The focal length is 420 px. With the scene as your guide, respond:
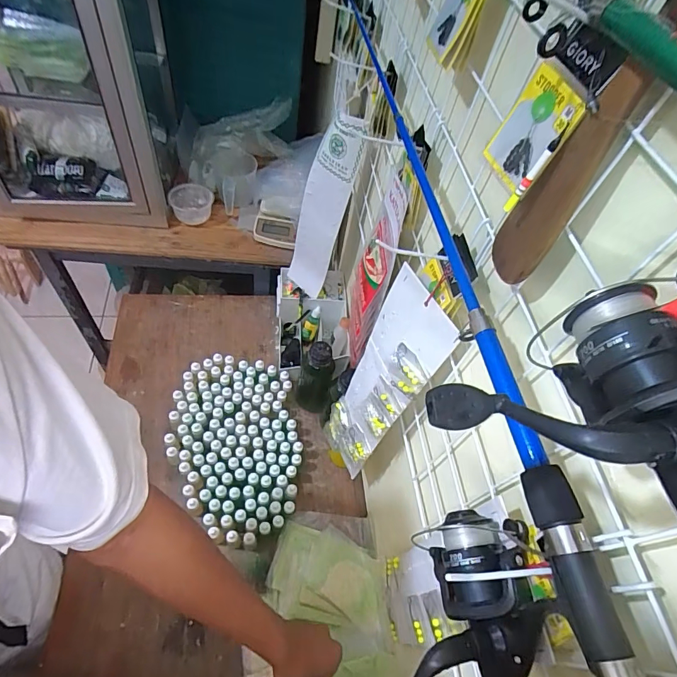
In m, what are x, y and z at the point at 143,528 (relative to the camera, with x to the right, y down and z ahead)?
(-0.184, 0.180, 0.390)

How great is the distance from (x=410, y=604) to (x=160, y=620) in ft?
1.306

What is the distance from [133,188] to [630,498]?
1.047 m

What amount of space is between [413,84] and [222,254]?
23.32 inches

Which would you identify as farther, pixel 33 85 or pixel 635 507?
pixel 33 85

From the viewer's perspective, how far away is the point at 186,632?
2.040 ft

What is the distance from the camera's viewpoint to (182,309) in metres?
0.962

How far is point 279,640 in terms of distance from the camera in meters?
0.478

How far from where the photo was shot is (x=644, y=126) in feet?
0.705

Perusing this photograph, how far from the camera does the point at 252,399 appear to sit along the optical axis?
804 mm

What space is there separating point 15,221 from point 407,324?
921 mm

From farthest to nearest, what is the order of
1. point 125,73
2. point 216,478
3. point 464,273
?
1. point 125,73
2. point 216,478
3. point 464,273

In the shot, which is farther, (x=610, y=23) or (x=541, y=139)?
(x=541, y=139)

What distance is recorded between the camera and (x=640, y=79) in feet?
0.668

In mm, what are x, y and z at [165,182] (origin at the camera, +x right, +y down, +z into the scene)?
(-397, -356, 962)

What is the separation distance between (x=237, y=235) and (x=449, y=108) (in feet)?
2.161

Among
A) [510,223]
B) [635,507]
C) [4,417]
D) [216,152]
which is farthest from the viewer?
[216,152]

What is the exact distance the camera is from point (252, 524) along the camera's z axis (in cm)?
67.8

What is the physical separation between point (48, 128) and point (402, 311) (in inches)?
37.38

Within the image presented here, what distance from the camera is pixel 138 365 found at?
846mm

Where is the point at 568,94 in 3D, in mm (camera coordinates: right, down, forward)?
(127, -135, 237)

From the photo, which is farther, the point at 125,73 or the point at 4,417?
the point at 125,73

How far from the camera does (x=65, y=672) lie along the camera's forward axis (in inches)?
22.62
